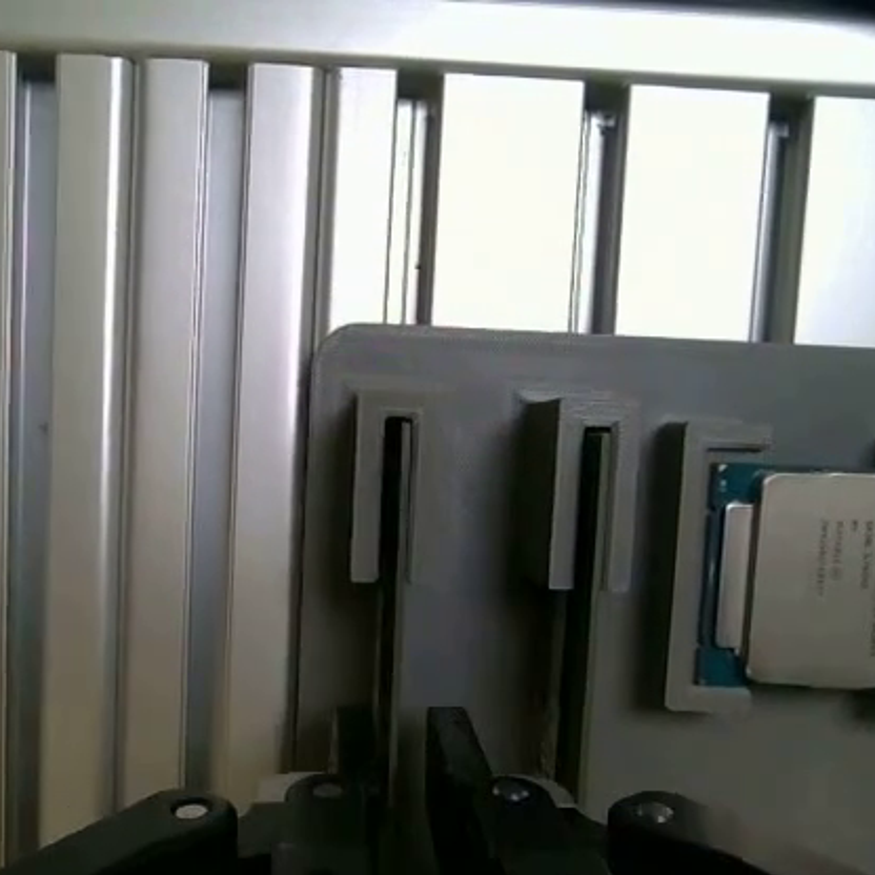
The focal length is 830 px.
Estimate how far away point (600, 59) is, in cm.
17.4
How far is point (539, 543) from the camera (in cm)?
15.9
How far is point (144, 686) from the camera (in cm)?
18.3
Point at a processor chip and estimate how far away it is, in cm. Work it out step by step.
Position in the image: (850, 545)
Opposite edges: (837, 688), (854, 475)
Size in the image = sqrt((854 - 837)**2 + (688 - 475)**2) = 214 px
Real size ~ 4.2 cm
Distance from the camera = focal length * real size / size in the image = 830 * 4.2 / 214 = 16.3 cm
